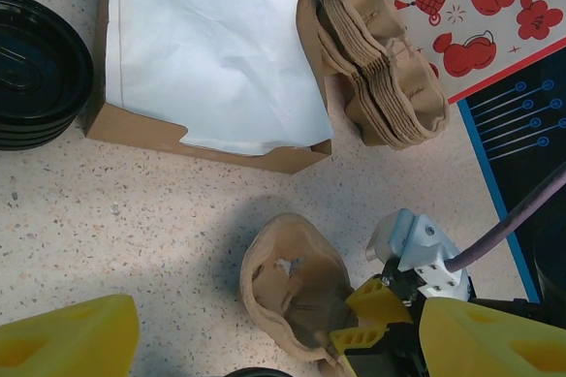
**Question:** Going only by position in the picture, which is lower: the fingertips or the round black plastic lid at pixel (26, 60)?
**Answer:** the fingertips

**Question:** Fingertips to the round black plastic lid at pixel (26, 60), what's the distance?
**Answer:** 23.8 cm

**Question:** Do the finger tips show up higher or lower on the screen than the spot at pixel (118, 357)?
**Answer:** higher

